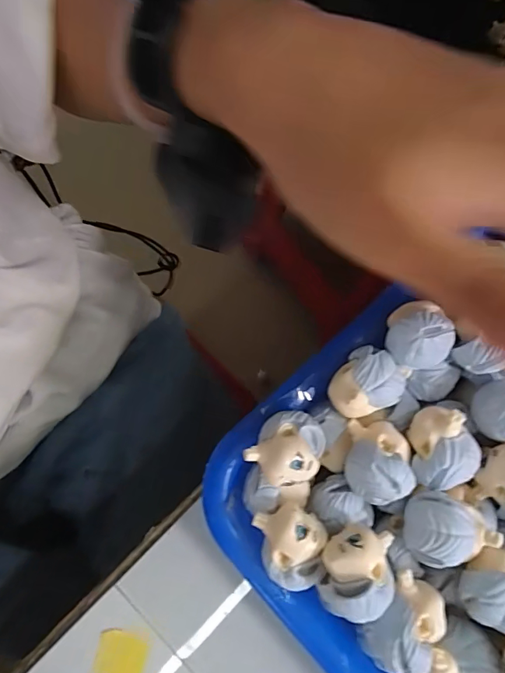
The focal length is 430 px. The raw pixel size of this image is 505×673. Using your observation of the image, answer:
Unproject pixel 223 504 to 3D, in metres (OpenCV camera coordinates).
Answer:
(-0.011, 0.064, 0.164)

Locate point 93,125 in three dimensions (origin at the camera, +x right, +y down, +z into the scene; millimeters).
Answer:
(-270, -358, 735)

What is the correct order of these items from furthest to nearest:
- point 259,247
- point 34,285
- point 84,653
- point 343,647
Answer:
point 259,247 > point 34,285 > point 84,653 > point 343,647

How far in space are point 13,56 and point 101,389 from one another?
7.95 inches

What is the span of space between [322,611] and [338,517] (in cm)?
3.6

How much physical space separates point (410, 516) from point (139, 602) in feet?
0.386

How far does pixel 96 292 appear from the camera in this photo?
30.4 cm

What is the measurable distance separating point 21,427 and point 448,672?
0.268 m

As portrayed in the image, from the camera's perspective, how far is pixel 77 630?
0.588 feet

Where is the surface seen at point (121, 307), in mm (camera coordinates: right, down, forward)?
(-94, -21, 308)

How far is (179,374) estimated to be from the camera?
12.87 inches

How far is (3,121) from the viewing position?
0.223 metres

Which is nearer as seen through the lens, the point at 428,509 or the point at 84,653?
the point at 428,509

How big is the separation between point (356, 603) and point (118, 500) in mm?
209

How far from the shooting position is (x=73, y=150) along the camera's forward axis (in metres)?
0.778

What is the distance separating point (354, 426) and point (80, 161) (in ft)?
2.623

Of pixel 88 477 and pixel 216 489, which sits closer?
pixel 216 489

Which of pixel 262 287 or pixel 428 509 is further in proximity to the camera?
pixel 262 287

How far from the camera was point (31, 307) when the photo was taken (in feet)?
0.908

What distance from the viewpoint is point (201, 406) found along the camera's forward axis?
321 millimetres

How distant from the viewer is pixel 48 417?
294mm

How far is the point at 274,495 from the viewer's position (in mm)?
158

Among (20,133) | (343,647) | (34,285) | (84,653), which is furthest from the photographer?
(34,285)
